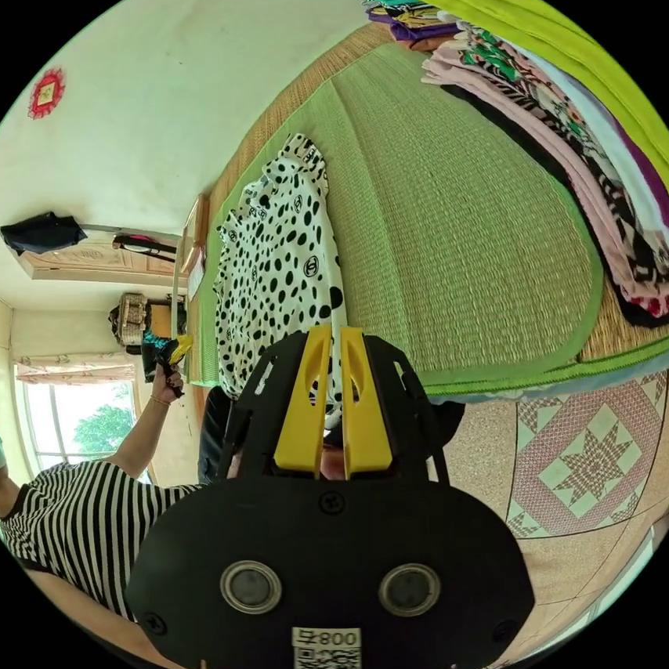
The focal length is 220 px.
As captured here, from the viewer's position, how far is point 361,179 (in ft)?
0.935

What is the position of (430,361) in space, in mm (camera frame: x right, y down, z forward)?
(103, 29, 222)

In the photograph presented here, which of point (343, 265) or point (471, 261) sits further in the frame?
point (343, 265)

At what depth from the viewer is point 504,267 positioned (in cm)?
16.8

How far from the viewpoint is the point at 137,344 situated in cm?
215.4

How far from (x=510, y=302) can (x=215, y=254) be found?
3.129ft

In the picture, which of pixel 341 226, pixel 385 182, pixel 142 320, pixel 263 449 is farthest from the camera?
pixel 142 320

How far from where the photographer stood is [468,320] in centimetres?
19.6

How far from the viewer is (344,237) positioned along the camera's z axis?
0.314 m

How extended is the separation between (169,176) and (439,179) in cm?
128.9

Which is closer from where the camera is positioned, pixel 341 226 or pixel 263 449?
pixel 263 449

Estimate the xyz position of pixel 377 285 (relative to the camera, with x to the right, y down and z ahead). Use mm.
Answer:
(56, -63, 274)

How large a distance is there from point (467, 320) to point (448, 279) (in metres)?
0.048

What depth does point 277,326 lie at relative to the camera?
42.1cm

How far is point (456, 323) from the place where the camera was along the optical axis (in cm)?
20.5

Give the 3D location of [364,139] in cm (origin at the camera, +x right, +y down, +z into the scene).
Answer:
(5.0, -32.5, 27.6)

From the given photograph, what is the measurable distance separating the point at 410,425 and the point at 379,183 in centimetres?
31.5

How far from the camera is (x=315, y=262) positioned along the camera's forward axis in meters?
0.342

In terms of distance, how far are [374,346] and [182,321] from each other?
3.114 m

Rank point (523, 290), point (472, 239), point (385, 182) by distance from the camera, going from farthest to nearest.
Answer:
point (385, 182)
point (472, 239)
point (523, 290)

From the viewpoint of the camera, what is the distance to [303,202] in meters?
0.366

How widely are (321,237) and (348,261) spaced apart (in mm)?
61
